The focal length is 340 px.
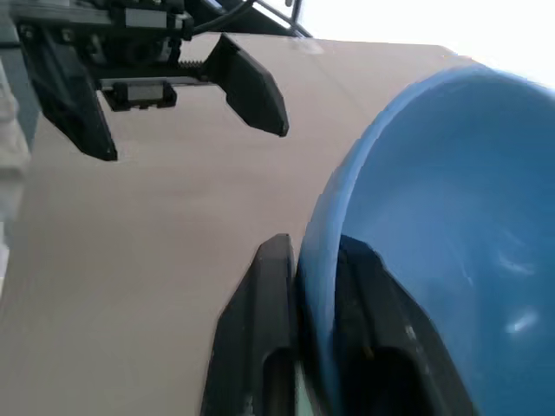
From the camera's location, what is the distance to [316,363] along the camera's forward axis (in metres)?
0.061

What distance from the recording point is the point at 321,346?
60 mm

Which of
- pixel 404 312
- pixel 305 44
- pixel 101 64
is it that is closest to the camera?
pixel 404 312

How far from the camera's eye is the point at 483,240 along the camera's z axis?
0.443 ft

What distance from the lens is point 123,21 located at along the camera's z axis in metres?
0.158

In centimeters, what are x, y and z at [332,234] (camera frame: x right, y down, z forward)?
(1.1, 0.5, 6.6)

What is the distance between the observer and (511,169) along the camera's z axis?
0.123 metres

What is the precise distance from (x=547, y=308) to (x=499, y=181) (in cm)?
5.2

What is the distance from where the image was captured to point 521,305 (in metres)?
0.132

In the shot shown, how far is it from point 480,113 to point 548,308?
0.085 m

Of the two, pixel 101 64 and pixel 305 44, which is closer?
pixel 101 64

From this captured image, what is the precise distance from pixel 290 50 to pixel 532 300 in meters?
0.572

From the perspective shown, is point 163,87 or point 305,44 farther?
point 305,44

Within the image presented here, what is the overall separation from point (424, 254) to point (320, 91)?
428 millimetres

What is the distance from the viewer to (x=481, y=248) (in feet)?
0.445

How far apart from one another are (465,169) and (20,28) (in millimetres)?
185

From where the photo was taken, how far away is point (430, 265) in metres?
0.131

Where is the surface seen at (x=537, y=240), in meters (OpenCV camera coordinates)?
(0.103, 0.013, 0.131)

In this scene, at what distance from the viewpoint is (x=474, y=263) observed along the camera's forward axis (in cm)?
13.6

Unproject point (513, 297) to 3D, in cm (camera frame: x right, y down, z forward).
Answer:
(9.5, 3.5, 13.3)

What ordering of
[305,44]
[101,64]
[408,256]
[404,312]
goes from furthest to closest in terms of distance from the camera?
[305,44] > [101,64] > [408,256] > [404,312]

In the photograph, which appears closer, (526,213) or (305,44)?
(526,213)

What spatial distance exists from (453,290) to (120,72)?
189mm
